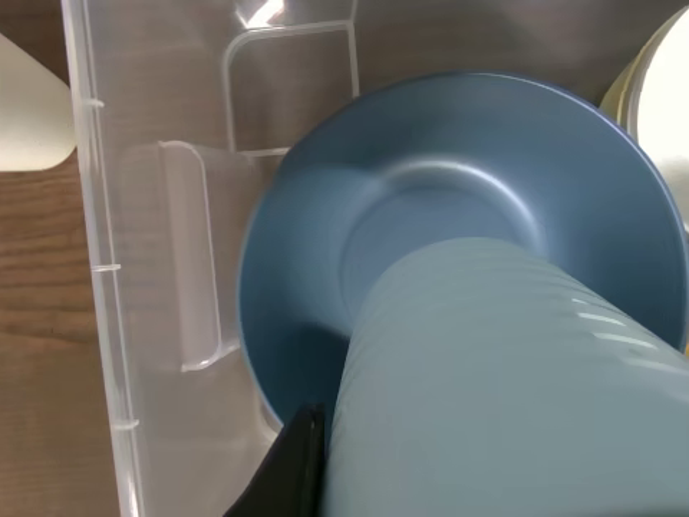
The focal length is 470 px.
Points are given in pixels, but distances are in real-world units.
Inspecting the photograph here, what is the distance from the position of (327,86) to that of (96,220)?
0.167 m

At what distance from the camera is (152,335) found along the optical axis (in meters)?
0.156

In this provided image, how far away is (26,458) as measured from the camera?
283 mm

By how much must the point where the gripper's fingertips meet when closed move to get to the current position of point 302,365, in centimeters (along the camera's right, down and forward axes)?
(-1.4, 1.5, 11.6)

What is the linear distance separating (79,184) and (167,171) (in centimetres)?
13.4

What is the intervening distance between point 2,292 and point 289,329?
0.647ft

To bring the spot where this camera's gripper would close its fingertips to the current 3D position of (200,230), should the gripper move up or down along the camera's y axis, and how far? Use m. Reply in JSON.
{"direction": "up", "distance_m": 0.045}

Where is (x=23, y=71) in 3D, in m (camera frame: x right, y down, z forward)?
(-0.148, -0.086, 0.205)

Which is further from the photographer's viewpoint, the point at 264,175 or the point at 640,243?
the point at 264,175

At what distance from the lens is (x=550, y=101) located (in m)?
0.178

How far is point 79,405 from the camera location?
280 millimetres

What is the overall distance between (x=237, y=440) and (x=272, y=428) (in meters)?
0.022

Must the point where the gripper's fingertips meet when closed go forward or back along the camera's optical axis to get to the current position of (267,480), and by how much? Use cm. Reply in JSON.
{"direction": "back", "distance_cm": 3.2}

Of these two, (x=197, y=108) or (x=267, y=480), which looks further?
(x=197, y=108)

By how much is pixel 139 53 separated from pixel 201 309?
10.2 cm

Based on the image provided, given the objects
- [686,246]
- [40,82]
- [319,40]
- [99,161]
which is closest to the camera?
[99,161]

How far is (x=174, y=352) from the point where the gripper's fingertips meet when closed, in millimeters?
95

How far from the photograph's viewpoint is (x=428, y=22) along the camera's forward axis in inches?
10.32

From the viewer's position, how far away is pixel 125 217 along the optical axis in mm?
146

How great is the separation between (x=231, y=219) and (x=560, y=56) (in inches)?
7.97

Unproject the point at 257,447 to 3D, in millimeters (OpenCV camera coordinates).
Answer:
(-53, 114, 278)

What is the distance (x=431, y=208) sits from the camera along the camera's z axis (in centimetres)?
23.7

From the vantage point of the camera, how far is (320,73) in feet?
0.866

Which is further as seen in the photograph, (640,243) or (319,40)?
(319,40)

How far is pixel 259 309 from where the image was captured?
7.40 inches

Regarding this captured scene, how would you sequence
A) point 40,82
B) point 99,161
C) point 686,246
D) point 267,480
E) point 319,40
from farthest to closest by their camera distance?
point 319,40 → point 40,82 → point 686,246 → point 99,161 → point 267,480

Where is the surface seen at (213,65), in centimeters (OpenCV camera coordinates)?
(-7.6, -11.2, 26.5)
